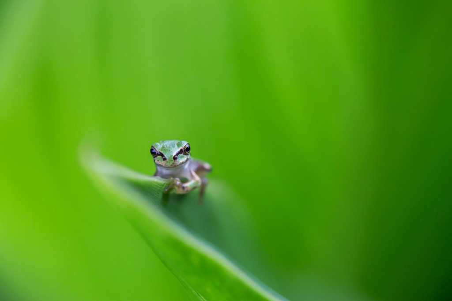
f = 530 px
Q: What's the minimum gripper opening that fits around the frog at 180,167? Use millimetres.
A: around 10 millimeters
